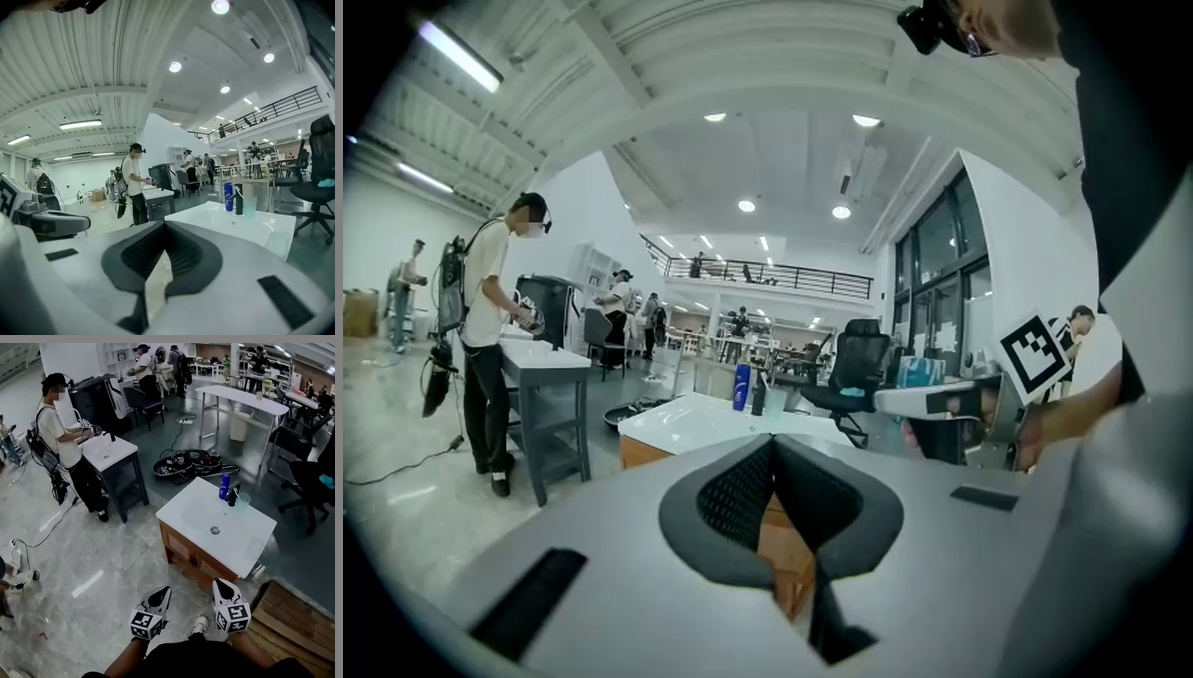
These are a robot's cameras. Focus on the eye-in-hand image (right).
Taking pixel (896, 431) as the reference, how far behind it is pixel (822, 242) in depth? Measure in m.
Approx. 4.19 metres.

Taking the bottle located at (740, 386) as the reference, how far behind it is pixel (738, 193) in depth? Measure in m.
Approx. 4.36 metres.

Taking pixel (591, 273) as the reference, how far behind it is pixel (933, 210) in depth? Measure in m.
Approx. 0.65 metres.

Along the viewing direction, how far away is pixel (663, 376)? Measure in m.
Approx. 2.74 metres.

